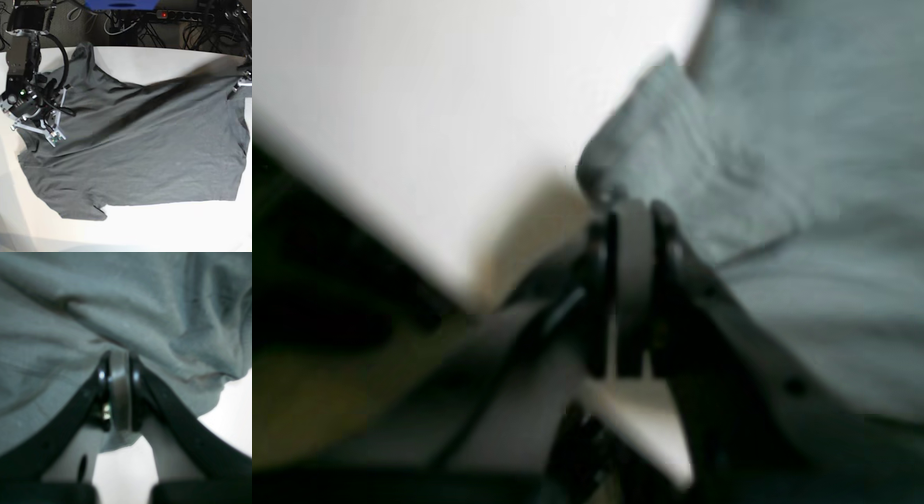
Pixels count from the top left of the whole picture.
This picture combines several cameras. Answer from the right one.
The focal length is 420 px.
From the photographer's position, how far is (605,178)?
0.186 metres

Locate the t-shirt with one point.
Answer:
(896, 198)

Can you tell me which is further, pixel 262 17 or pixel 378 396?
pixel 378 396

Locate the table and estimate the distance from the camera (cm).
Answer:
[428,84], 19.0 cm

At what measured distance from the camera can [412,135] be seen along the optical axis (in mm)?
190

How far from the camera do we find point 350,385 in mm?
917

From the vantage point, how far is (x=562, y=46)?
190 mm

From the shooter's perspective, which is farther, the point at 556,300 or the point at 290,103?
the point at 290,103

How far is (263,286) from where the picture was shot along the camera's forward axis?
2.892 feet

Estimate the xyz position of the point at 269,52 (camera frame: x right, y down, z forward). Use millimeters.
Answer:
(-135, -86, 190)

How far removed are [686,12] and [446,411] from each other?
199 mm

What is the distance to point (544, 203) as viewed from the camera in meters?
0.191

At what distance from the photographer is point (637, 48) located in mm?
191

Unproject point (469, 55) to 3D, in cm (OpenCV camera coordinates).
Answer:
(-5.1, -8.6, 19.0)

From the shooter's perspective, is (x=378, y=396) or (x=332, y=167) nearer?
(x=332, y=167)

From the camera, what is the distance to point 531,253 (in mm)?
192

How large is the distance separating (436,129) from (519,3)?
67mm

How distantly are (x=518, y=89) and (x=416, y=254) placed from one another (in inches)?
3.35
